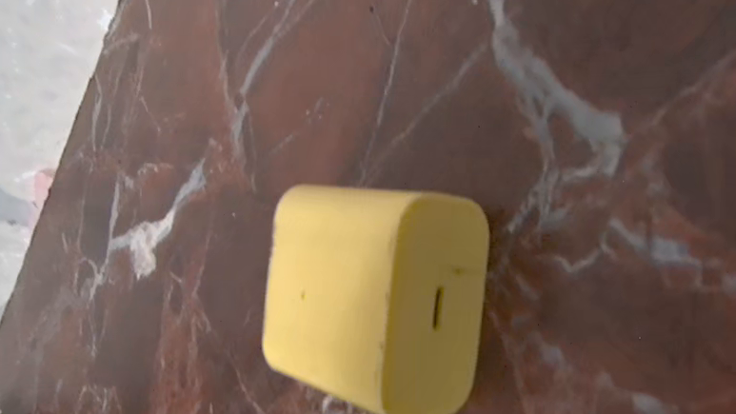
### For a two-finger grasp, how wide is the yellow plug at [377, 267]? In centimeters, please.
~5 centimeters

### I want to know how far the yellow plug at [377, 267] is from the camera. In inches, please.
~5 inches

